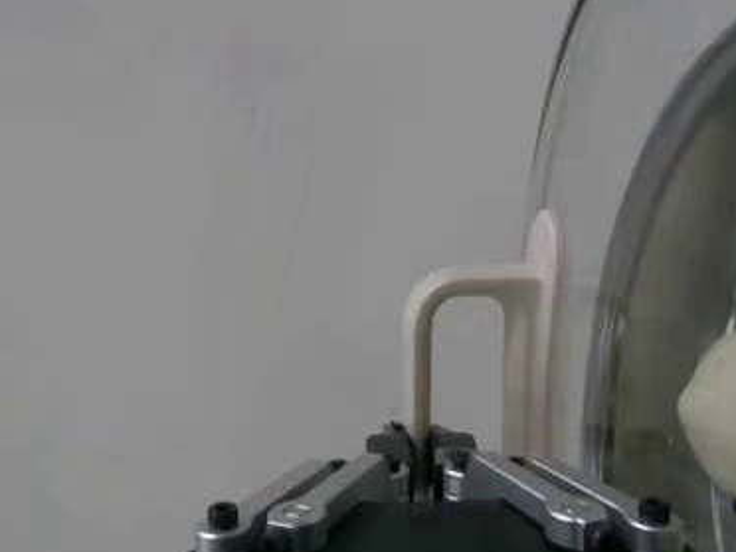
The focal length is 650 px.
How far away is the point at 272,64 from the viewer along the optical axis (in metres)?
0.509

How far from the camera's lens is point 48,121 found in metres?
0.525

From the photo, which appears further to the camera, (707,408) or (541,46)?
(541,46)

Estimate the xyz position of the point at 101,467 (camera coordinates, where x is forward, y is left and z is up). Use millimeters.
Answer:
(533, 217, -157)

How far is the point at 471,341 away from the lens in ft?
1.677

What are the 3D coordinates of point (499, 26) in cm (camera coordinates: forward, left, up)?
(49.7, -10.1, 19.1)

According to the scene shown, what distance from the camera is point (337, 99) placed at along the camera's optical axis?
19.91 inches

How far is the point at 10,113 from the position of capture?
20.75 inches

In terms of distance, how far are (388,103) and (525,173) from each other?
0.118 metres

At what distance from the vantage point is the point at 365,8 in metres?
0.501

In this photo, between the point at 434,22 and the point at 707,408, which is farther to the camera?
the point at 434,22

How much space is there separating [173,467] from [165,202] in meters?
0.214

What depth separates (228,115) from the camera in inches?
20.25

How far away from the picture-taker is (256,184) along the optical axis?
51.5 centimetres

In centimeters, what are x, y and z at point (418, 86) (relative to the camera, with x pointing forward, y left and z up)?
(50.2, -3.9, 14.6)

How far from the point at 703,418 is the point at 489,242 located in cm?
25.5

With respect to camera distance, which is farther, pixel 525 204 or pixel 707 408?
pixel 525 204

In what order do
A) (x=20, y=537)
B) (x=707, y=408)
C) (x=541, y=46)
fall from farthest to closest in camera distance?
(x=20, y=537) > (x=541, y=46) > (x=707, y=408)

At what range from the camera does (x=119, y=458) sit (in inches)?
20.93

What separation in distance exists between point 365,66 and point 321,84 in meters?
0.036

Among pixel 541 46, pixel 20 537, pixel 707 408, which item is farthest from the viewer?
pixel 20 537

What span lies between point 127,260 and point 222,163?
0.359ft

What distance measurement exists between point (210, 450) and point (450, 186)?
0.934 feet
